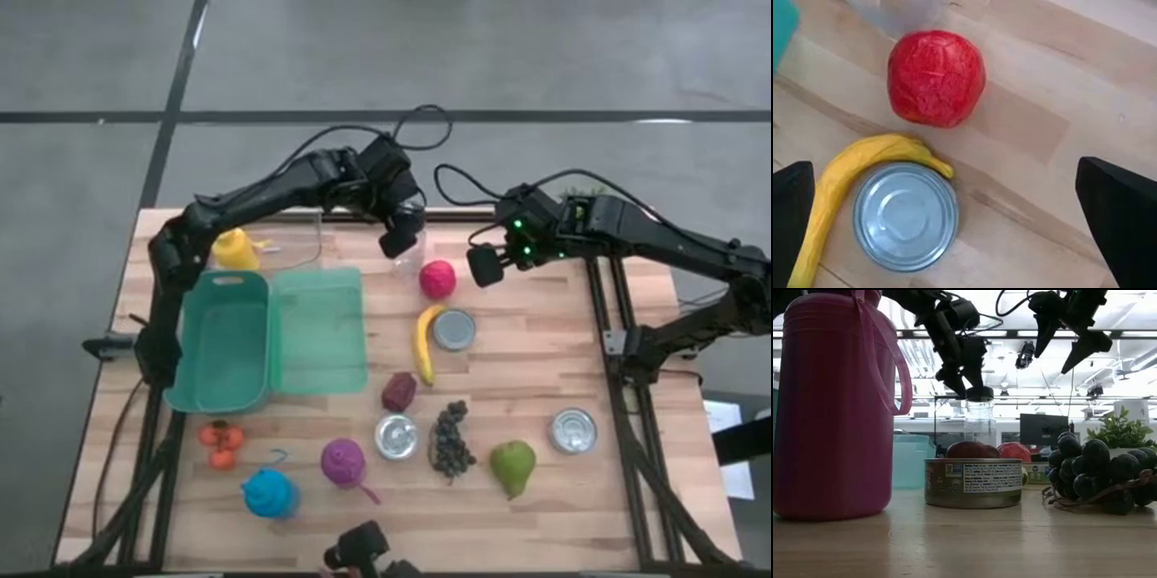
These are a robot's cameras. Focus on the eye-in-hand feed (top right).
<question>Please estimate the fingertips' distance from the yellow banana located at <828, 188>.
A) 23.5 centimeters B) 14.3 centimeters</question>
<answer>A</answer>
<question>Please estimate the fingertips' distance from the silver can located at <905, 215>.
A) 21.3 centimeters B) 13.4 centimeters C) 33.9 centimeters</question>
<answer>A</answer>
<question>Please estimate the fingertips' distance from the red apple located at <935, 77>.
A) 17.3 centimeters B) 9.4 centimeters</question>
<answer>A</answer>
